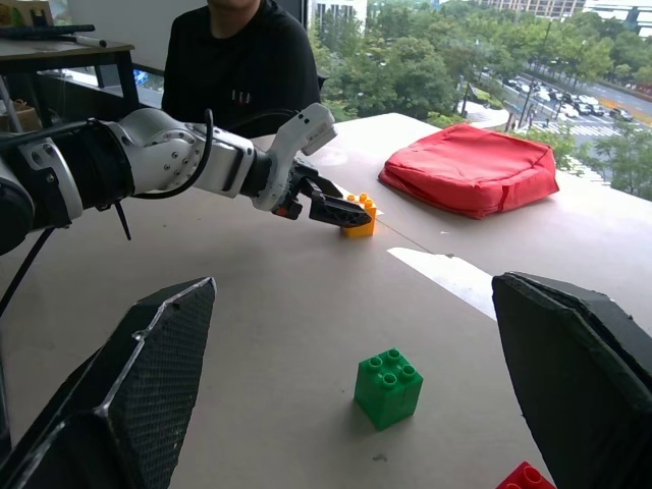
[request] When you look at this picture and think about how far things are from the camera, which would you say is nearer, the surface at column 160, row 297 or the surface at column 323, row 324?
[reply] surface at column 160, row 297
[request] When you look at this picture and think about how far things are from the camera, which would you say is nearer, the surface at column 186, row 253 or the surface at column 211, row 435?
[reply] surface at column 211, row 435
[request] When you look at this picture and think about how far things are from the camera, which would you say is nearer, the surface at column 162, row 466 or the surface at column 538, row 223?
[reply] surface at column 162, row 466
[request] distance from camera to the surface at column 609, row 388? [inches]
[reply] 2.4
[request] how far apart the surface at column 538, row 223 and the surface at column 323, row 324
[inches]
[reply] 13.1
